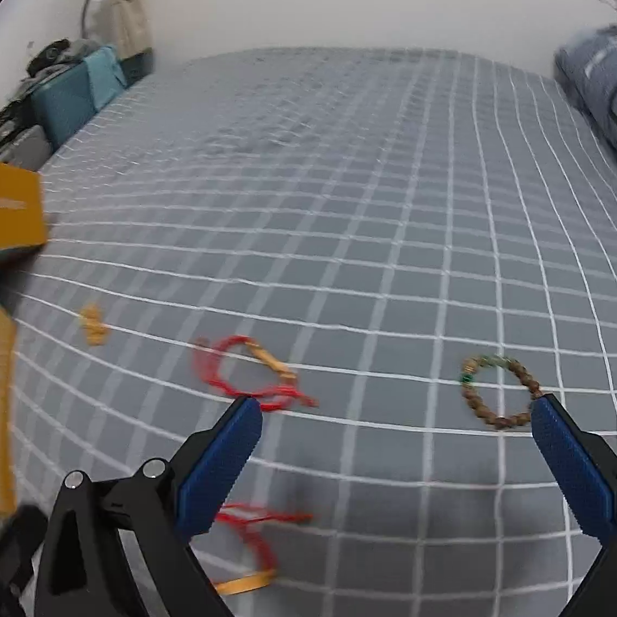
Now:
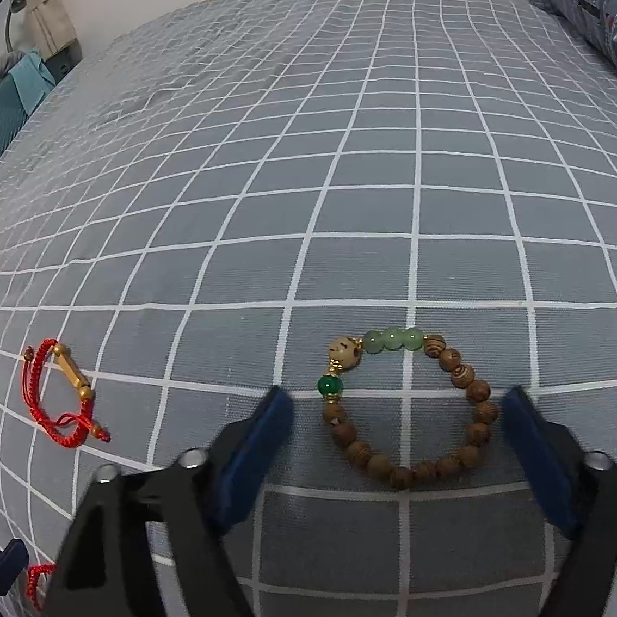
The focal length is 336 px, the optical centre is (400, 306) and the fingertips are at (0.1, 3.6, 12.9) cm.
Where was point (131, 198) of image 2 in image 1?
[285, 242]
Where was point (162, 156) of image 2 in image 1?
[303, 212]
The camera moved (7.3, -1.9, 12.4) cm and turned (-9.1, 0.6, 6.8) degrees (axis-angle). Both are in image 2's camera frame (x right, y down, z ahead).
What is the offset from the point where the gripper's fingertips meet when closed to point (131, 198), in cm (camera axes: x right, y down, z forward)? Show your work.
In image 1: (285, 242)
Lens distortion: too large to triangulate
Depth ≈ 17.7 cm
Right of the camera ≈ -19.7 cm
Down from the camera ≈ -7.9 cm
Offset = (right, down, depth) - fingertips = (-19.7, -7.9, 17.7) - (0.1, 3.6, 12.9) = (-19.8, -11.5, 4.8) cm
Would closing now pinch that exact spot? no
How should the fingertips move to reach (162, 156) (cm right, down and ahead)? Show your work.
In image 1: (303, 212)
Lens distortion: too large to triangulate
Depth ≈ 20.7 cm
Right of the camera ≈ -19.8 cm
Down from the camera ≈ -12.5 cm
Offset = (right, down, depth) - fingertips = (-19.8, -12.5, 20.7) - (0.1, 3.6, 12.9) = (-19.9, -16.1, 7.8) cm
Would closing now pinch that exact spot? no
